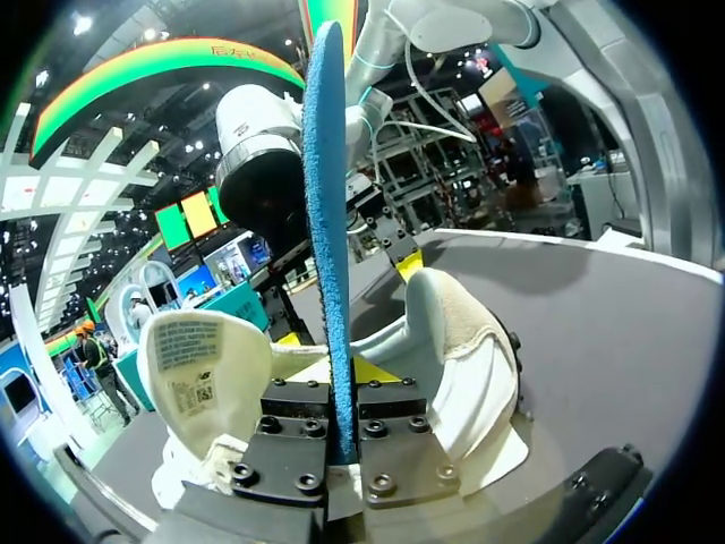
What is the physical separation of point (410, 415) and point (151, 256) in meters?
7.626

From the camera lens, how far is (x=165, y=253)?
5267 mm

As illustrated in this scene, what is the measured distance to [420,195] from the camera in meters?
2.198

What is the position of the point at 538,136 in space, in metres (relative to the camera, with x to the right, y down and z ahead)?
(1.595, -1.167, 1.363)

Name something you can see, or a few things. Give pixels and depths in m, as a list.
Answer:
- tongue [198, 363]: 0.091 m

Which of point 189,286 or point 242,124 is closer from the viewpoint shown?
point 242,124

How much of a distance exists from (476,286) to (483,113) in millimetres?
5438

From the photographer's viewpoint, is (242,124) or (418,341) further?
(242,124)

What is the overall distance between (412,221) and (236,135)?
225.9 centimetres

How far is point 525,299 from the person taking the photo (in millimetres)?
220

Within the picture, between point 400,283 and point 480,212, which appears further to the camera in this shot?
point 480,212

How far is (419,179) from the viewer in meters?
2.200

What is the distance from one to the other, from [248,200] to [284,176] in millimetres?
30

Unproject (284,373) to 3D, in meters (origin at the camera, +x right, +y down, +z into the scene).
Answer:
(-0.038, 0.056, 0.120)

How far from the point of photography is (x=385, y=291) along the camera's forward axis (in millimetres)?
476

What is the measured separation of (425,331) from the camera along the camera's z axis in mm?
110

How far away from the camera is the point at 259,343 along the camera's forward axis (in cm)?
11.3

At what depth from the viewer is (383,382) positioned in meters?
0.086
